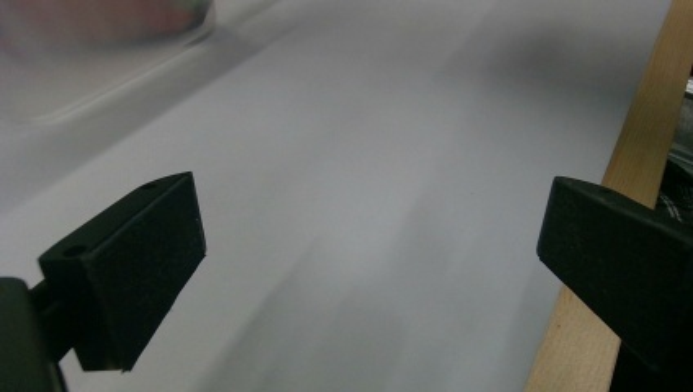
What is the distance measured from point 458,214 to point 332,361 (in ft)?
0.271

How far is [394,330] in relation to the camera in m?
0.128

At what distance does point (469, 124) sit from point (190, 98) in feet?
0.503

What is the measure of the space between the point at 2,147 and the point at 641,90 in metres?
0.374

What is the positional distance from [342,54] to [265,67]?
4.9cm

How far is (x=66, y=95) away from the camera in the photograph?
0.175 meters

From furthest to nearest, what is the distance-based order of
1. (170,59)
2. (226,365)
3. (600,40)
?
(600,40), (170,59), (226,365)

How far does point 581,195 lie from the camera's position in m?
0.078

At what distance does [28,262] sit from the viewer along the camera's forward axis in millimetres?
135

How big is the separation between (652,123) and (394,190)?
0.187 meters

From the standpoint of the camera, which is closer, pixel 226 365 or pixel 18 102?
pixel 226 365

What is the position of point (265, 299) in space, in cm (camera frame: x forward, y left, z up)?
(13.2, 3.0, -3.9)

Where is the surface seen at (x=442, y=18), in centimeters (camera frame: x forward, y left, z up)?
(25.5, -6.9, 12.8)

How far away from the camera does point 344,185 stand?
0.165 meters

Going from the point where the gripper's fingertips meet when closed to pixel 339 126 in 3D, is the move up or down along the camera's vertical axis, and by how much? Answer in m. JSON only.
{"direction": "up", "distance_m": 0.039}

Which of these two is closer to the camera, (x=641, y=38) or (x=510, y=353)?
(x=510, y=353)

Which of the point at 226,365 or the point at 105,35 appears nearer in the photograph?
the point at 226,365

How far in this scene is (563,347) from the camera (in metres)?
0.128

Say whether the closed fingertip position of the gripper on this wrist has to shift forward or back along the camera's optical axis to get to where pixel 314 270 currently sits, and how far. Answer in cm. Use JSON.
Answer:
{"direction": "forward", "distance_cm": 2.8}

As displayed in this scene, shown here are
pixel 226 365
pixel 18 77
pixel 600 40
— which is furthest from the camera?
pixel 600 40

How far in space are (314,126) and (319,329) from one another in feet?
0.339

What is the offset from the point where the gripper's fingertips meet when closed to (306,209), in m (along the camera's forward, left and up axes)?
(0.045, 0.028, -0.004)

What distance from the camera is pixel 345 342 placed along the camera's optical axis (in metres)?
0.125

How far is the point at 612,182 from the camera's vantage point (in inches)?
7.55

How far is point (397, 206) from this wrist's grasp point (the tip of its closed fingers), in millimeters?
50

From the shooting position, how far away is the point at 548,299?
13.8 centimetres

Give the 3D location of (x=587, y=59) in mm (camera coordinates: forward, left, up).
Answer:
(235, -161, 92)
